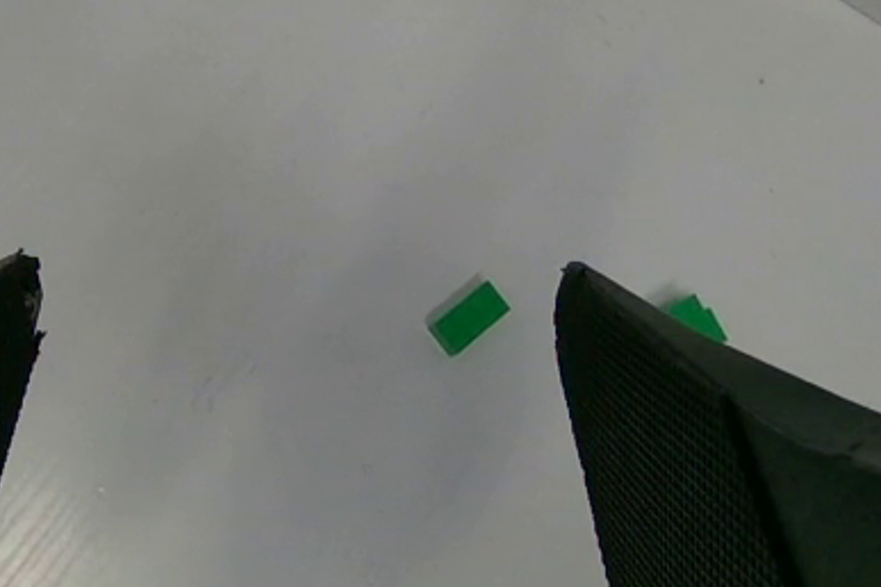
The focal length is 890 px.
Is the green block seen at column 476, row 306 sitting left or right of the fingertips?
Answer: right
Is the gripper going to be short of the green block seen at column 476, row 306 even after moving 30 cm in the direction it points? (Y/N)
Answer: N
